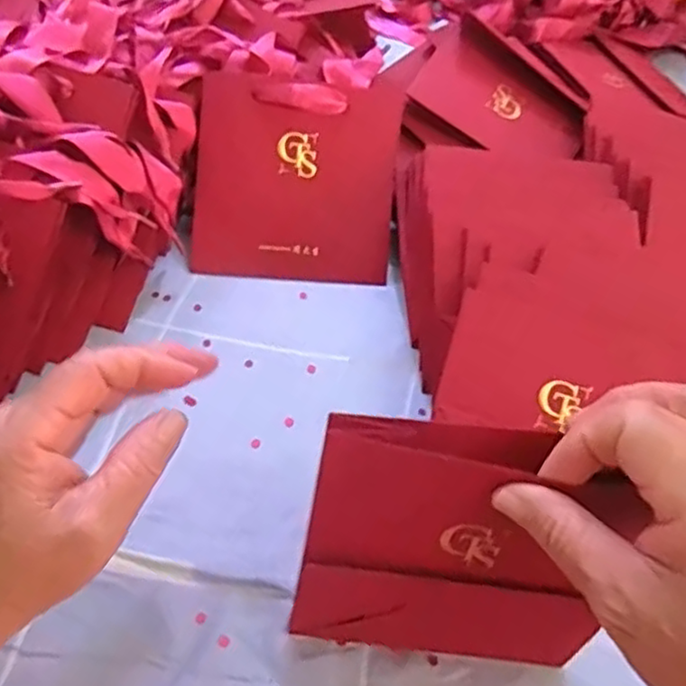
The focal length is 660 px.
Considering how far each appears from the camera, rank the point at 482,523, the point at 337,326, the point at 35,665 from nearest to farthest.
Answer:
the point at 482,523 → the point at 35,665 → the point at 337,326

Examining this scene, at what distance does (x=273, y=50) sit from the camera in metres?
0.484

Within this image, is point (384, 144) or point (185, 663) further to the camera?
point (384, 144)

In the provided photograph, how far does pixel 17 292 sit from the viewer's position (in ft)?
1.222

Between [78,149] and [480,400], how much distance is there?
27.5 centimetres

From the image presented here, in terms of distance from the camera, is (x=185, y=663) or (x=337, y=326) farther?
(x=337, y=326)

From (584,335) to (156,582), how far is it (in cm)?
27.6

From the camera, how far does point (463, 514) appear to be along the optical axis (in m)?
0.272

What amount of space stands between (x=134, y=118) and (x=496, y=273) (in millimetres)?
251

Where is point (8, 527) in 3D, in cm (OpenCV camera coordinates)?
(-11.8, 6.5, 23.4)

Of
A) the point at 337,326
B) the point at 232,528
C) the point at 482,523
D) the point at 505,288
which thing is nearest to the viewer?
the point at 482,523

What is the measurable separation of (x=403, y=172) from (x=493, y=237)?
0.105 metres

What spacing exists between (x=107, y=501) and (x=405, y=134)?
0.371 metres

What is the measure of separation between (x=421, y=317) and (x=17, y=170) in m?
0.260

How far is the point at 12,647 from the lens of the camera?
0.309 meters

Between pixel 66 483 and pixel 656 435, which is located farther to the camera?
pixel 66 483

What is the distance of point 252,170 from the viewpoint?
0.460 meters

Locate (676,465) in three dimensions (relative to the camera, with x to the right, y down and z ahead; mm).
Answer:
(106, 39, 214)

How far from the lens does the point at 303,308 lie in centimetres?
45.7

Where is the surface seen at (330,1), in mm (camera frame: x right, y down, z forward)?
(-12, -330, 631)

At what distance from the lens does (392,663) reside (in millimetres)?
331

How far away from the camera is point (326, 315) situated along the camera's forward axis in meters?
0.457

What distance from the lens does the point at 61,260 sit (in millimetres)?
386
